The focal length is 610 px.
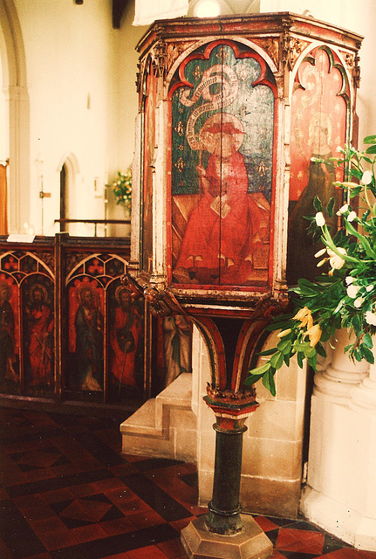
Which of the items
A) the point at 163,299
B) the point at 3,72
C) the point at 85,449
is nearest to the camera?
the point at 163,299

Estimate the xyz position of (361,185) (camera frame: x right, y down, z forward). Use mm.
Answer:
(648, -350, 2262)

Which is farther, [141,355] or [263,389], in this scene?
[141,355]

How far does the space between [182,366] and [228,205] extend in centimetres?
234

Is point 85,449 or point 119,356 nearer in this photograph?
point 85,449

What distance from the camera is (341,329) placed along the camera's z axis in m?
2.97

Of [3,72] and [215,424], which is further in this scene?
[3,72]

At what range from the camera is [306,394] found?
3197mm

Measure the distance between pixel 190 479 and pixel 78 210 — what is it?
10123 mm

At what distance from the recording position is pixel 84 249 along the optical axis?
455 cm

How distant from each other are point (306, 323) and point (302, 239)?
1.48 ft

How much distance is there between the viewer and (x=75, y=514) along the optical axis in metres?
3.05

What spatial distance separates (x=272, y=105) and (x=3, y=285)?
3.14 meters

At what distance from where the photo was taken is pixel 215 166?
2.31m

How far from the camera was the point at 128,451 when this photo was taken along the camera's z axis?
12.7 feet

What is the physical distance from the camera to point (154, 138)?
8.00 feet

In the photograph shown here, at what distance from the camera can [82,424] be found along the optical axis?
439cm

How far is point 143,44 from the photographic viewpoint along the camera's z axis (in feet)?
8.34

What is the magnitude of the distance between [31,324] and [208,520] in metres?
2.51

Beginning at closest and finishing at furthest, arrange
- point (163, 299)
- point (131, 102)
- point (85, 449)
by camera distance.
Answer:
point (163, 299) → point (85, 449) → point (131, 102)

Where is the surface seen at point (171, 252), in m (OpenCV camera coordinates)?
(-0.07, -0.10, 2.39)

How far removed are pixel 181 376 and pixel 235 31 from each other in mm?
2614

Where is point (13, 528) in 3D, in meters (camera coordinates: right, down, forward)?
(-0.83, 1.19, 2.89)
